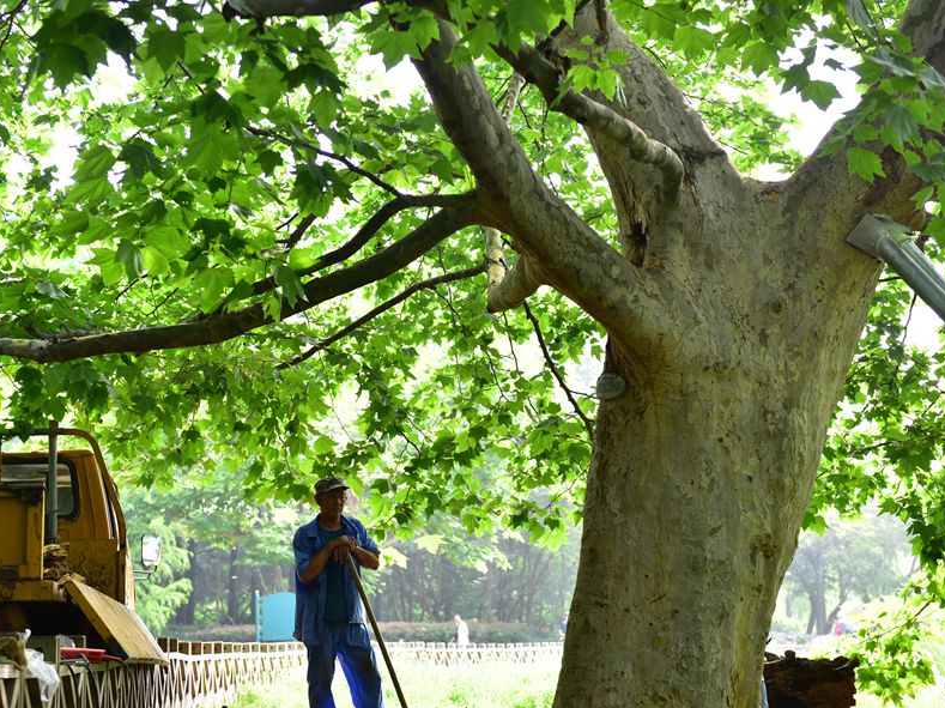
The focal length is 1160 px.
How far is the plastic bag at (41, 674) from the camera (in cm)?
499.8
